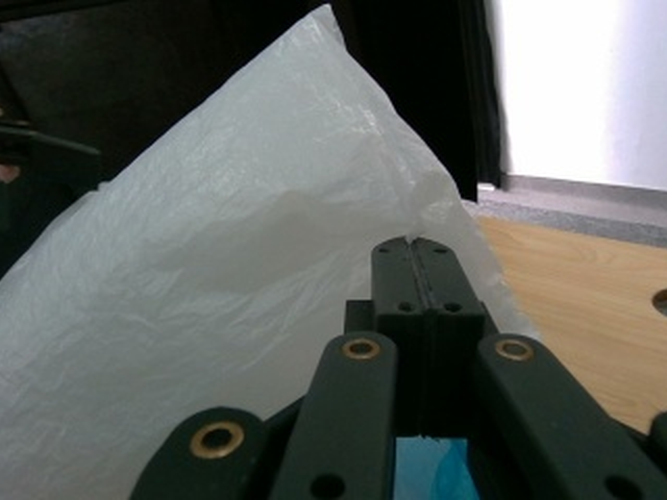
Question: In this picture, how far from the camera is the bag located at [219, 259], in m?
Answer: 0.136 meters

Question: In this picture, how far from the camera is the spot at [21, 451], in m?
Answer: 0.143 meters

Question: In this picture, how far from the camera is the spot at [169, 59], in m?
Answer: 1.238 meters

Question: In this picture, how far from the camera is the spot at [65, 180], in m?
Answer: 0.276 meters

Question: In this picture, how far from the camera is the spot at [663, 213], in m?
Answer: 1.545 meters

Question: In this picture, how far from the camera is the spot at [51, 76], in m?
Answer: 1.084 meters

